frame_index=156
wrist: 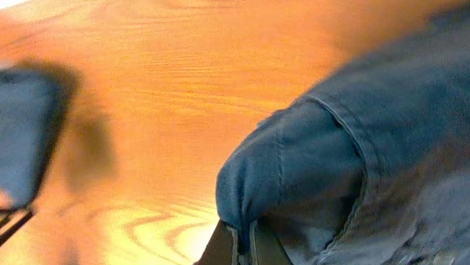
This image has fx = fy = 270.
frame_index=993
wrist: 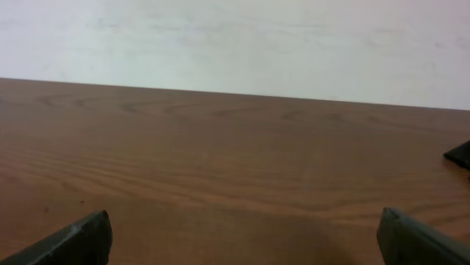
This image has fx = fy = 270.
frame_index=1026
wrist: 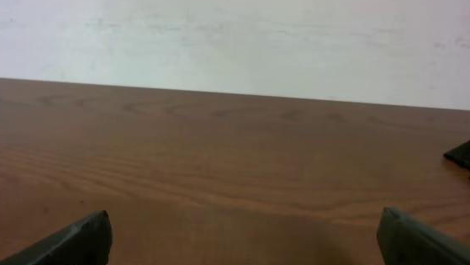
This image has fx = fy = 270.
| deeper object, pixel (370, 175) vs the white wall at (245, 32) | white wall at (245, 32) |
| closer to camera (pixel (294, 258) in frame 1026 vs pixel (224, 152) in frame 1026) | pixel (294, 258) in frame 1026 |
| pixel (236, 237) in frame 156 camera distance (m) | 0.07 |
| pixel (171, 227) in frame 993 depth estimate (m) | 0.30 |
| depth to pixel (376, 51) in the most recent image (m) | 0.53 |
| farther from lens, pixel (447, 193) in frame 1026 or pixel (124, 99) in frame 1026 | pixel (124, 99) in frame 1026 |
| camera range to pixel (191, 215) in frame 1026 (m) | 0.32 |
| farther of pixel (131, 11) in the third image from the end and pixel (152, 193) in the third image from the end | pixel (131, 11) in the third image from the end |
